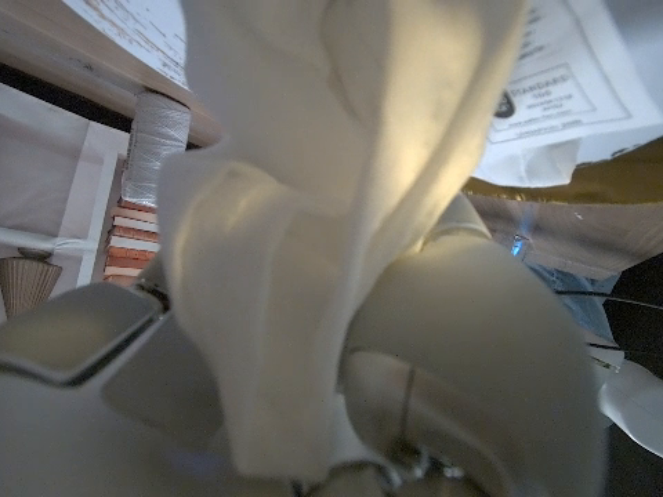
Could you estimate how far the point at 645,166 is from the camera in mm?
131

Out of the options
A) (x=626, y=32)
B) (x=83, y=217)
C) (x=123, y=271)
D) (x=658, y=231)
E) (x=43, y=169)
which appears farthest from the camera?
(x=123, y=271)

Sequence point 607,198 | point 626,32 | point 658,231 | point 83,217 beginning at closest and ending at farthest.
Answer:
point 626,32 → point 607,198 → point 658,231 → point 83,217

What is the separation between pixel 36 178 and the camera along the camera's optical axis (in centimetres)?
43.8

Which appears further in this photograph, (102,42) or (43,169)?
(43,169)

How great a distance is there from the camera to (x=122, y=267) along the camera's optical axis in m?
0.557

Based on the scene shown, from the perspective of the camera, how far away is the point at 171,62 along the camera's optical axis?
0.542 feet

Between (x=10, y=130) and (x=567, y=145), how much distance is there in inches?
24.22

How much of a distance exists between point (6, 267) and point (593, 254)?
0.828 m

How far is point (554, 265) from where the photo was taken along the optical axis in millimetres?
657

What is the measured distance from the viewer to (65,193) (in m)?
0.462

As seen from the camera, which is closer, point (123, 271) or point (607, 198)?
point (607, 198)

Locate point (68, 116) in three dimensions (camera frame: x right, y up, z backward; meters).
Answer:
(-0.389, 0.180, -0.441)

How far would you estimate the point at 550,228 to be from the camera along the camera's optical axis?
13.26 inches

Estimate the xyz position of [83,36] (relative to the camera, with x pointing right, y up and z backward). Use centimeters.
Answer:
(-16.9, 13.3, -20.5)

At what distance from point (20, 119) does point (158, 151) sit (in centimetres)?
29.8

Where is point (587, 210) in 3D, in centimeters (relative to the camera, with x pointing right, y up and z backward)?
(18.9, 2.6, -23.6)

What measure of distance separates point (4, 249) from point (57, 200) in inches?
3.72

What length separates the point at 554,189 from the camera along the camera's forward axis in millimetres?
175

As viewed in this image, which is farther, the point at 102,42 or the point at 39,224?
the point at 39,224

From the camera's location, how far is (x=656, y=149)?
123mm

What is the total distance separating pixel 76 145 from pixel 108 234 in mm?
141

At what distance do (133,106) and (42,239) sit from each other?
0.246m
